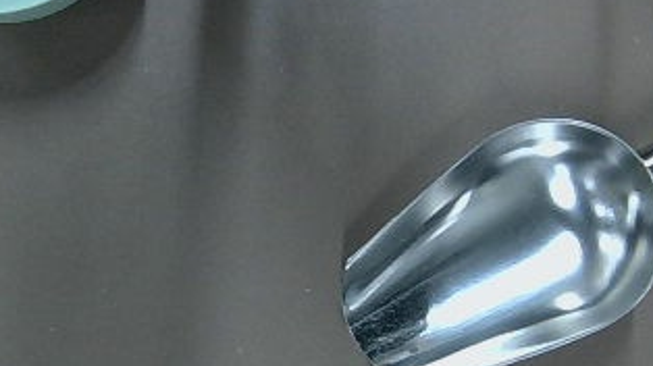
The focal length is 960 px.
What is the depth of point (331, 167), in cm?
47.0
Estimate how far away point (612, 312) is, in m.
0.423
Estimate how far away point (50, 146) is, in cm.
47.6
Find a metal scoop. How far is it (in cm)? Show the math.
Position in the image: (508, 256)
Opposite edges: (565, 119), (638, 303)
Span in the image = sqrt((638 - 565)^2 + (303 - 119)^2) = 198 px
True span: about 8.7 cm
Distance from the camera = focal length * true span / span in the image = 960 * 8.7 / 198 = 42.2 cm
